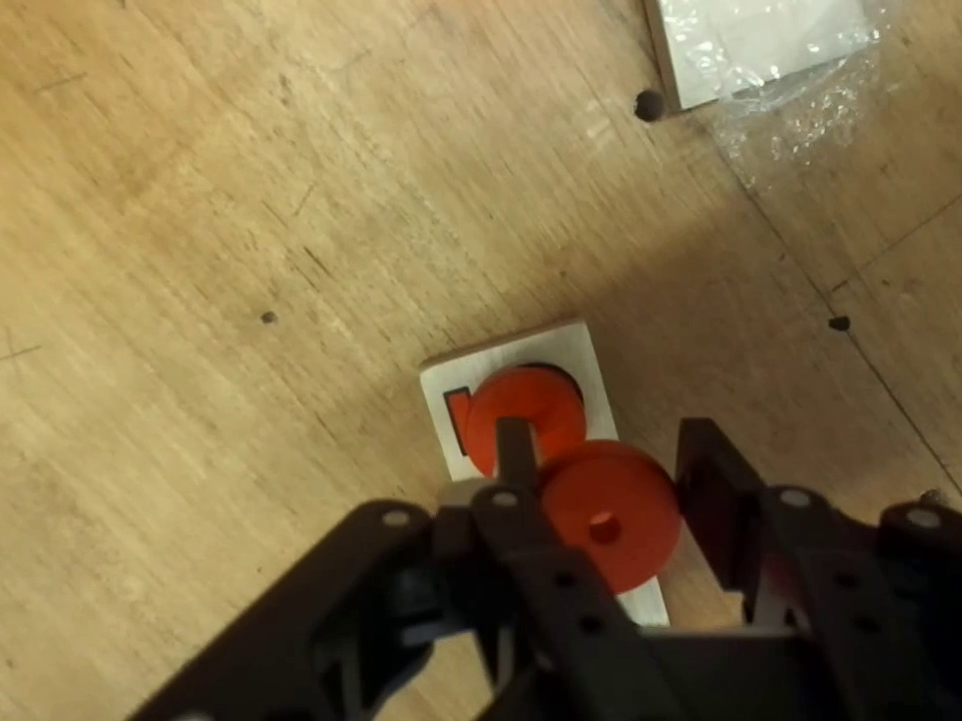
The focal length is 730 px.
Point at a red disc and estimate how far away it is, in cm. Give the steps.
Position in the image: (611, 512)
Edge pixels: (562, 454), (667, 559)
Size in pixels = √((667 − 562)² + (559 − 454)²) = 148 px
Real size ≈ 3.2 cm
Depth = focal length × real size / size in pixels = 730 × 3.2 / 148 = 15.8 cm
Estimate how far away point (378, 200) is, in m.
0.225
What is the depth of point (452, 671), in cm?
25.8
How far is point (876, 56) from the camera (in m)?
0.193
